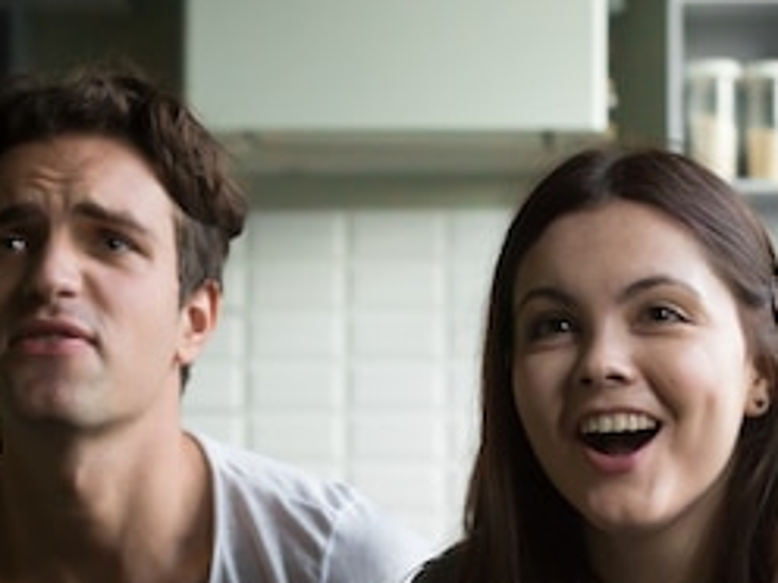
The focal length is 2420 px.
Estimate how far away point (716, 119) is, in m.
4.914
